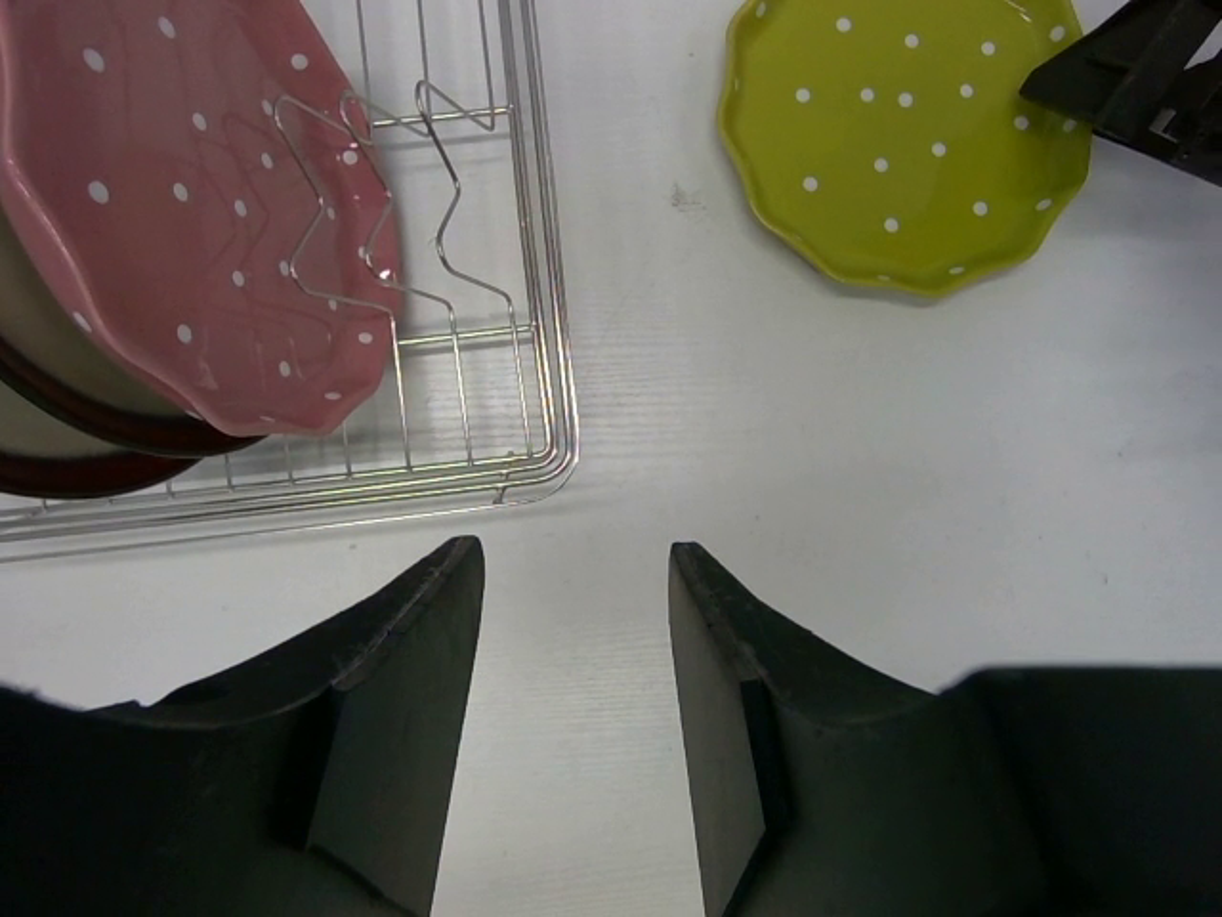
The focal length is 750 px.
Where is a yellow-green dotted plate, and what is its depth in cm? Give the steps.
Position in the image: (884, 142)
Endpoints: (728, 147), (1089, 147)
Size in pixels = 1089 - 728 = 361 px
Real size ≈ 18.6 cm
Depth = focal length · real size / size in pixels = 750 · 18.6 / 361 = 38.6 cm
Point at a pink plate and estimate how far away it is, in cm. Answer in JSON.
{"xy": [159, 195], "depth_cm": 25.2}
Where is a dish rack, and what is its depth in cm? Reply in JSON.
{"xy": [468, 425], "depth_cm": 38.7}
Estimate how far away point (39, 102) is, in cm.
20.6
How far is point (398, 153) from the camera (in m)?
0.386
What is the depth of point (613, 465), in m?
0.393
